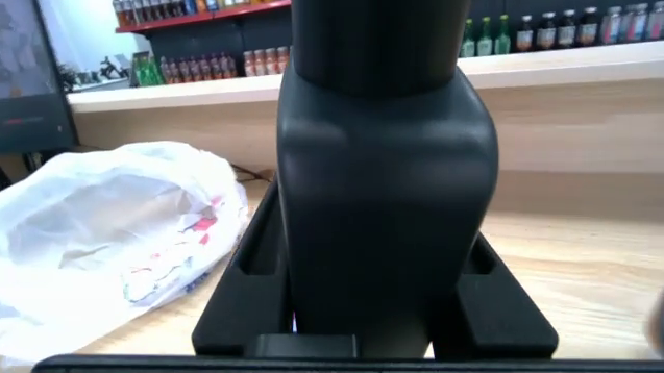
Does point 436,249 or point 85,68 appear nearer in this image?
point 436,249

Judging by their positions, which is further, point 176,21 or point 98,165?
point 176,21

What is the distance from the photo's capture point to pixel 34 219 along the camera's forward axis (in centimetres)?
44.7

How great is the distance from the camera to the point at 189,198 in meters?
0.56

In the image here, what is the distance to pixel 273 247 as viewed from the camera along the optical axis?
8.9cm

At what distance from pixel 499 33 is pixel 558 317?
1.86 meters

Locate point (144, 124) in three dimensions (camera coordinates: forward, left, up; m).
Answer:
(0.763, 0.422, 0.139)

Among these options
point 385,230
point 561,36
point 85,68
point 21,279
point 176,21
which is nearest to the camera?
point 385,230

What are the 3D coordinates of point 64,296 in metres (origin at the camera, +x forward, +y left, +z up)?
(0.366, 0.290, -0.119)

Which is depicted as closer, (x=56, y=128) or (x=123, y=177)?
(x=123, y=177)

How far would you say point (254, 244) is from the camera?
0.09m

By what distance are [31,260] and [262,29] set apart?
2053 mm

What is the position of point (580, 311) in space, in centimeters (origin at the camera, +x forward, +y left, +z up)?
(30.9, -22.5, -11.3)

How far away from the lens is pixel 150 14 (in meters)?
2.19

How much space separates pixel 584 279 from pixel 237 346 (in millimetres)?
389

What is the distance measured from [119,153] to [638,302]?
0.64 metres

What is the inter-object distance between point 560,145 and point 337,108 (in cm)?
56.9

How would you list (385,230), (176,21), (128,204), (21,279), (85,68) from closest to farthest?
(385,230), (21,279), (128,204), (176,21), (85,68)

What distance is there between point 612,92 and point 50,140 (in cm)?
95.5

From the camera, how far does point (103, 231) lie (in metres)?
0.52

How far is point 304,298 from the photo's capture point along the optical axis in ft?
0.24

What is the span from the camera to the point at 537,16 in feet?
5.61

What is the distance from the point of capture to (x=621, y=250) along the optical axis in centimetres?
36.6
